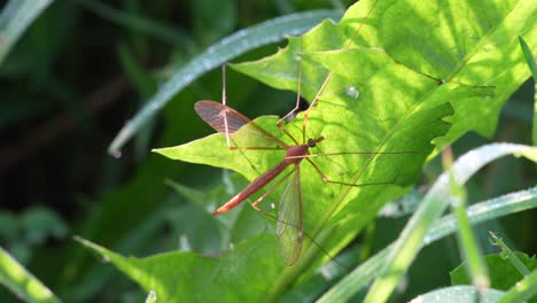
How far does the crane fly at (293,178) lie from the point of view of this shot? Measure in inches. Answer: 7.2 in
